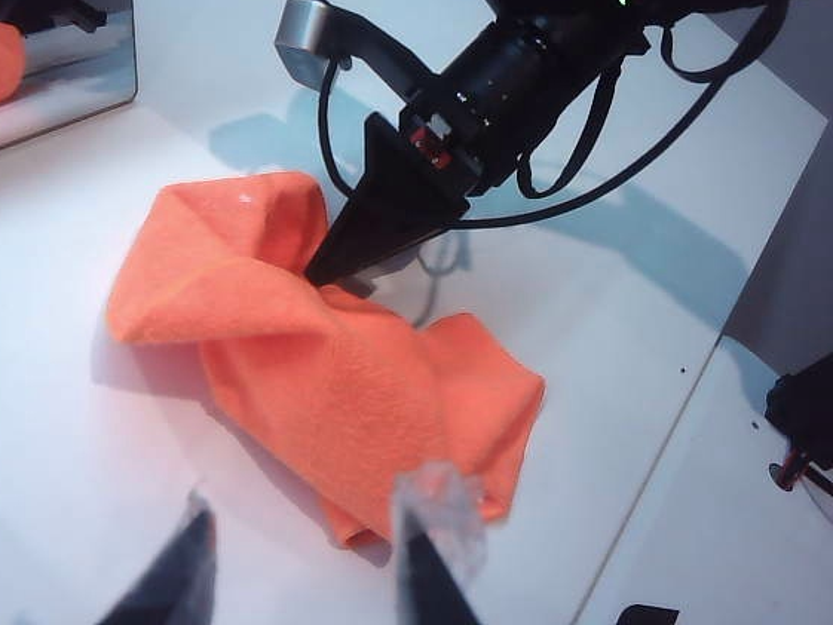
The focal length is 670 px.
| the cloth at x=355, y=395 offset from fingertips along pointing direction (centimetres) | 13.7 |
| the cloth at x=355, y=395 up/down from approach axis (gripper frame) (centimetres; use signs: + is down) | 8.7 |
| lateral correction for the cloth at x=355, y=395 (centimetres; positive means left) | -0.2 |
